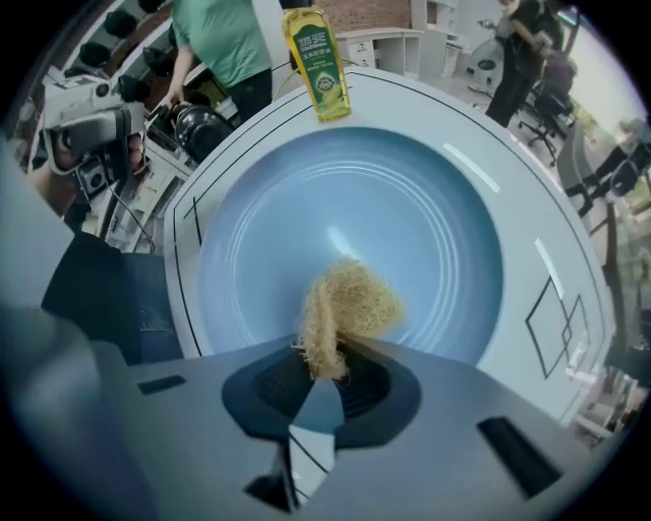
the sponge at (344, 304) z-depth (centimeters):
11.2
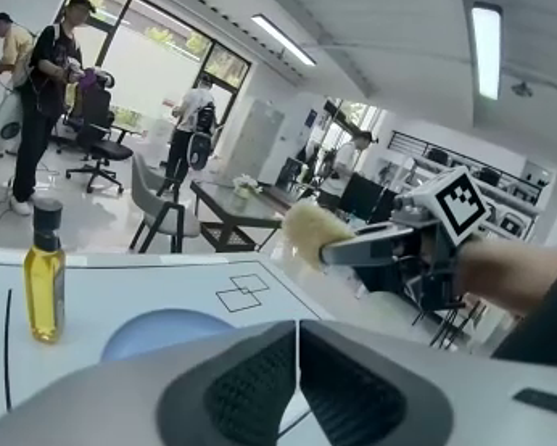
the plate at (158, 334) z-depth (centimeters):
37.3
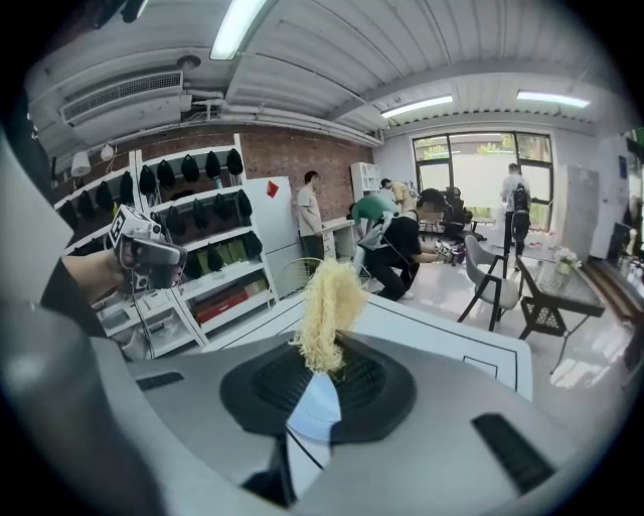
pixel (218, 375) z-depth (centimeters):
4.6
